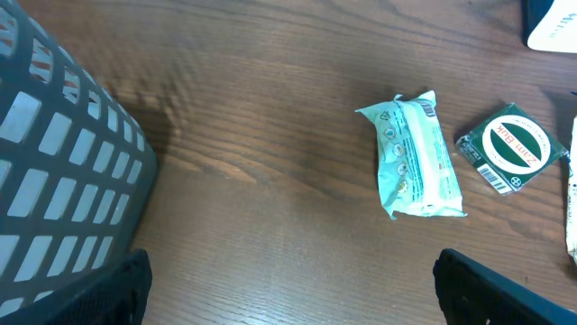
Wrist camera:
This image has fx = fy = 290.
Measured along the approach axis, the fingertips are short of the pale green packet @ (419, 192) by 140 mm.
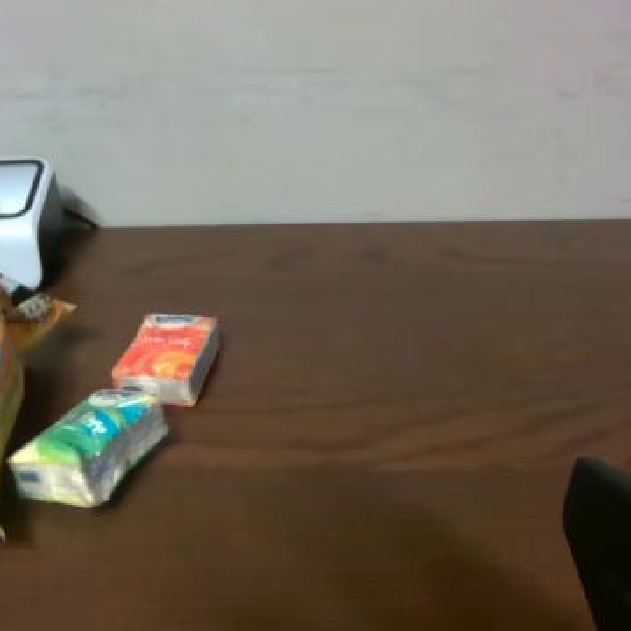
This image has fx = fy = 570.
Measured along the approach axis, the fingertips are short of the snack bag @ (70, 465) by 152 mm.
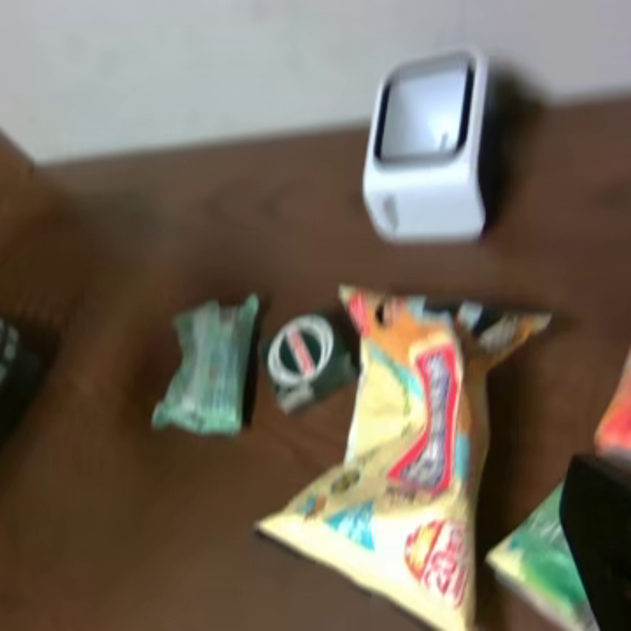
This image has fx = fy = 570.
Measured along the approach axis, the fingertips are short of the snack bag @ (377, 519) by 153 mm.
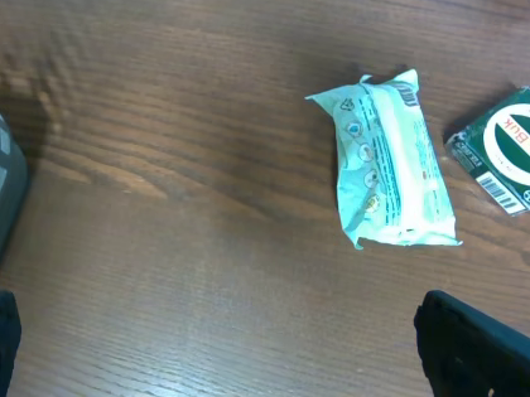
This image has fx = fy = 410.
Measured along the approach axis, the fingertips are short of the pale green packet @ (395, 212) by 140 mm.
